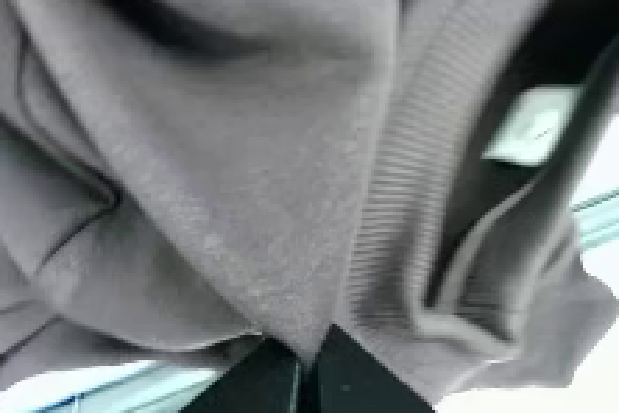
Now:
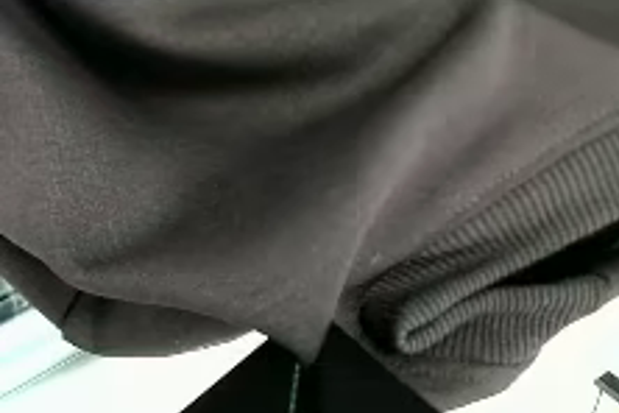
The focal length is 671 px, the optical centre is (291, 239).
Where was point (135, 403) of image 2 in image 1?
out of view
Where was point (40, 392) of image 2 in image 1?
out of view
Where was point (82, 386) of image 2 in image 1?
out of view
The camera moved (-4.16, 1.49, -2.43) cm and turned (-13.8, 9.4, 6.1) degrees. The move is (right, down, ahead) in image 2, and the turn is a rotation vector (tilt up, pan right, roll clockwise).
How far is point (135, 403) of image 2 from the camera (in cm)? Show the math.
In image 1: out of view, so can't triangulate
Depth ~ 37.9 cm
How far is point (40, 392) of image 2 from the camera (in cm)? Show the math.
In image 1: out of view, so can't triangulate
Depth ~ 35.4 cm
